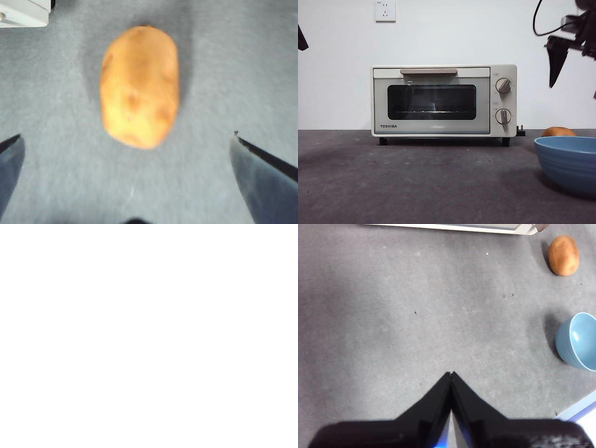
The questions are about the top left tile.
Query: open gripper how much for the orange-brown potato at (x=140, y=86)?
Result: 62 mm.
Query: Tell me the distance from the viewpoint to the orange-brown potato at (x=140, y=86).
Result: 218 mm.
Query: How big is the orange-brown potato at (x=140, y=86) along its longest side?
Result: 94 mm.
